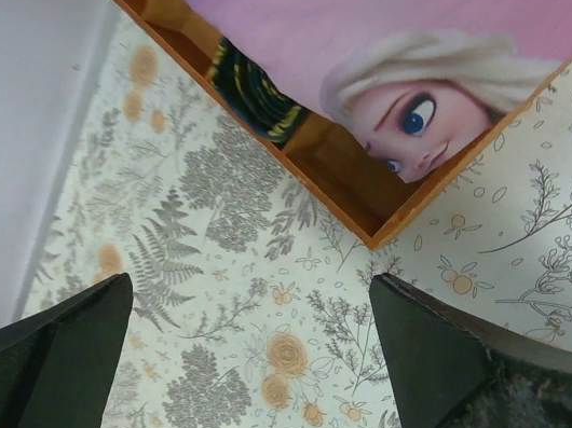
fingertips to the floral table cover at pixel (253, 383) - 27.3 centimetres
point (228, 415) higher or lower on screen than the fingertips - lower
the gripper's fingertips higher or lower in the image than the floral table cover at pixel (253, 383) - higher
